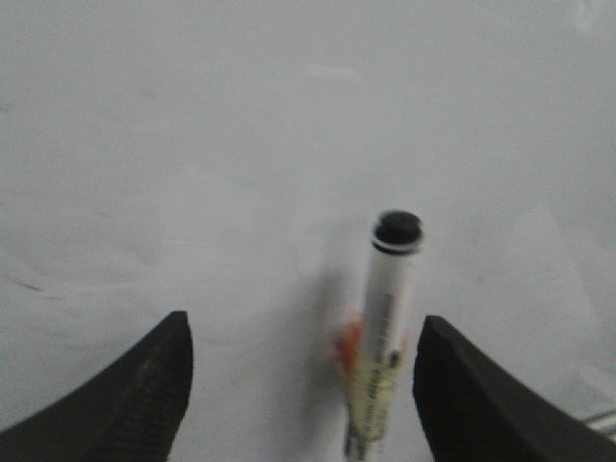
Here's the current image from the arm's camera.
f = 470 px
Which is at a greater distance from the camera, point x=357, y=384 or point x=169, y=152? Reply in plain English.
Point x=357, y=384, it's more distant.

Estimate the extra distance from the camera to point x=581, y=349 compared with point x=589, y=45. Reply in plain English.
Estimated 9.5 centimetres.

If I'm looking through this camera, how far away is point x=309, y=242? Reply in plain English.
The camera is 15.5 centimetres from point x=309, y=242.

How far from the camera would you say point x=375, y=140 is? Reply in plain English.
It's roughly 14.9 centimetres from the lens.

